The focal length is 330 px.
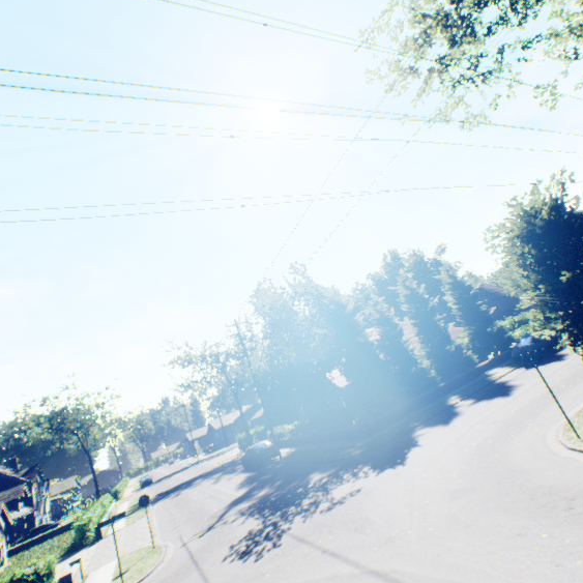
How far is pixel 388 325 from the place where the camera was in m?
27.2

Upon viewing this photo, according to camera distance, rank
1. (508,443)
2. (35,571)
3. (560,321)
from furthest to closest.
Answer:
(35,571) → (508,443) → (560,321)

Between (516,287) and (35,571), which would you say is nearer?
(516,287)

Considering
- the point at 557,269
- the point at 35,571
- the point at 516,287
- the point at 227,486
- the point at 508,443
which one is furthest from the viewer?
the point at 227,486

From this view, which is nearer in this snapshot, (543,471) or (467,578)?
(467,578)

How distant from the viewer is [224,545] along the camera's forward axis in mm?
12515

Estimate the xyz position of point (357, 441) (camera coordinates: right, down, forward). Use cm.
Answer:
(417, 936, 2080)

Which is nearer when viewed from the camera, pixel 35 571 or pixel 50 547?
pixel 35 571

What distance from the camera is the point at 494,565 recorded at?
5.82 metres

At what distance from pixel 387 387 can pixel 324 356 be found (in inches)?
274

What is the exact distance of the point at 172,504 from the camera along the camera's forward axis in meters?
26.5

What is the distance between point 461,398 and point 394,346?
6625mm

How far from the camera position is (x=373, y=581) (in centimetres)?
679

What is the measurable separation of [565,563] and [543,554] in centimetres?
41

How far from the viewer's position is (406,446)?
15.5 m

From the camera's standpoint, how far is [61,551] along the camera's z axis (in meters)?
25.6

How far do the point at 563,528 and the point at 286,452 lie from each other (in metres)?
25.4

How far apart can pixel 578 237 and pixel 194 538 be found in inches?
710

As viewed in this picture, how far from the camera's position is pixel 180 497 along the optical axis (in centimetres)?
2848

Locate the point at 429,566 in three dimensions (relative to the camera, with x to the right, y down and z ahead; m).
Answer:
(2.69, 5.36, 6.51)

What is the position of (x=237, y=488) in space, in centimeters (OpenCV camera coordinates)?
(-355, 1308, 2236)

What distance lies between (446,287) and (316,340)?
14.7 m

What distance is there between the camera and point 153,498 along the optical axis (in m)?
35.7
